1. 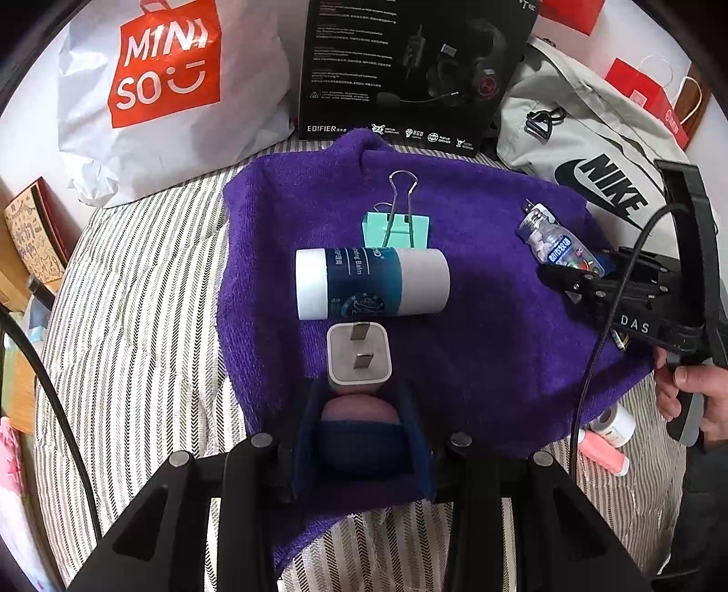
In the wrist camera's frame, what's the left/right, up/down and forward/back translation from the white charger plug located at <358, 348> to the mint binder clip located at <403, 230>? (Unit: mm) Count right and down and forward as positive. 29, -68, 55
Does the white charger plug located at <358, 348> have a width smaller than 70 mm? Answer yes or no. yes
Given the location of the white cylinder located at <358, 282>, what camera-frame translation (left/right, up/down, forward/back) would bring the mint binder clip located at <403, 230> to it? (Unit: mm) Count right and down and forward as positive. -29, 39, -45
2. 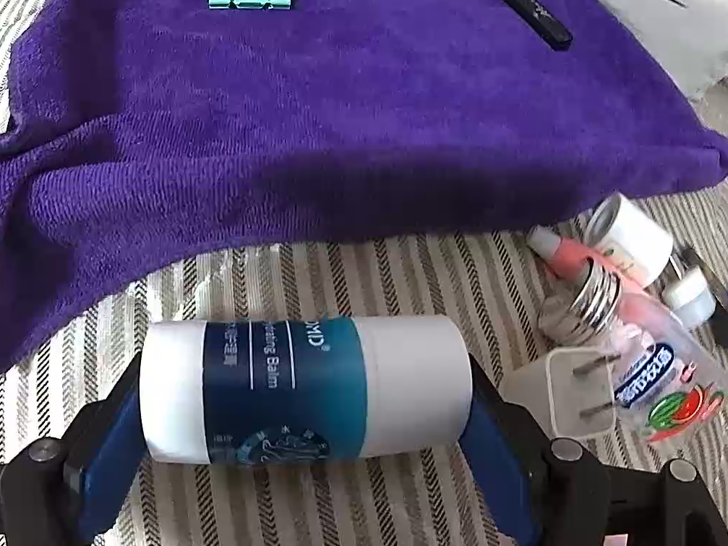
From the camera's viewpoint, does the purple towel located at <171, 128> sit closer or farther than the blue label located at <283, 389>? farther
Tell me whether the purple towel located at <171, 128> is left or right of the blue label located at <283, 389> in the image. left
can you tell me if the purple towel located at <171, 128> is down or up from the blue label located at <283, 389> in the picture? up
